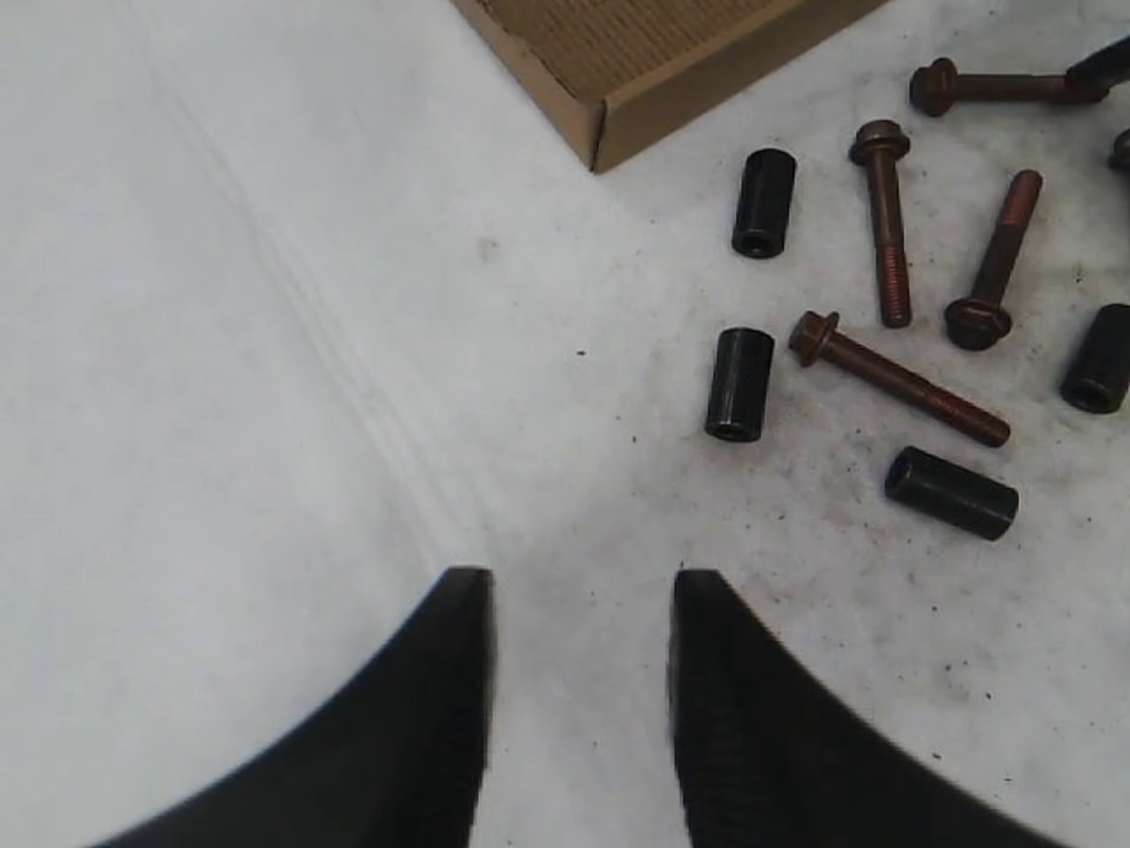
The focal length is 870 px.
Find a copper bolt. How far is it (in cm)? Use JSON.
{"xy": [880, 145], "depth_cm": 30.5}
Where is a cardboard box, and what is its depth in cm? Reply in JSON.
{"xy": [618, 71], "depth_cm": 31.7}
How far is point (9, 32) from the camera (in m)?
0.315
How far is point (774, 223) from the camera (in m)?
0.289
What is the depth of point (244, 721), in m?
0.243
